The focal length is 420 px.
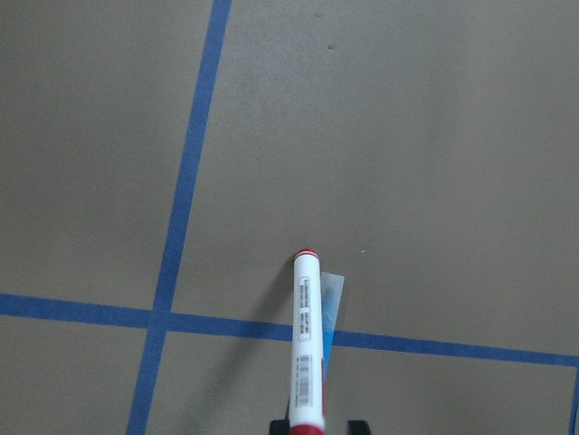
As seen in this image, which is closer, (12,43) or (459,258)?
(12,43)

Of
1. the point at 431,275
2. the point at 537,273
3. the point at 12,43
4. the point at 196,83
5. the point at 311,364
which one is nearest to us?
the point at 311,364

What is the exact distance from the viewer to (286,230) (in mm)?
262

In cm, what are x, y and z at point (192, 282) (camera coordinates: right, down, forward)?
(-5.5, 3.6, 23.7)

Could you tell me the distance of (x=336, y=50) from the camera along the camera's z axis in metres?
0.28

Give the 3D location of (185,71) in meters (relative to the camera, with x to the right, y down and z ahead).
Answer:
(-0.058, -0.083, 0.234)

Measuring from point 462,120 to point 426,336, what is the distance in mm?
168

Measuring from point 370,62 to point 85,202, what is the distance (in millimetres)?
202

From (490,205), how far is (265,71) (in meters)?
0.21

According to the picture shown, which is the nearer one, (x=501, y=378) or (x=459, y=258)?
(x=459, y=258)

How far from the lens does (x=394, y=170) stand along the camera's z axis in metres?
0.30

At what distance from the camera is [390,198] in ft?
0.97

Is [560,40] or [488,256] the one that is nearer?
[488,256]

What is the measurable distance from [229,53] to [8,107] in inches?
4.61

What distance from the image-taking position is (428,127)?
311mm

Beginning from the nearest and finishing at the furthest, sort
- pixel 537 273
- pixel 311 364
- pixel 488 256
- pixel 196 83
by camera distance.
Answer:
pixel 311 364
pixel 196 83
pixel 488 256
pixel 537 273

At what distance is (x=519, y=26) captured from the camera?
1.161 ft

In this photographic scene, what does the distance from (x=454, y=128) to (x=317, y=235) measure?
14.4 cm

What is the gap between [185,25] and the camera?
234 mm

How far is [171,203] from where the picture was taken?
0.760 feet

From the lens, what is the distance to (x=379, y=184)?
0.29 metres

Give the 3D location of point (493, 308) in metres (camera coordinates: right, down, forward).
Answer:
(0.166, 0.073, 0.342)

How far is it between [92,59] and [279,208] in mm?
129
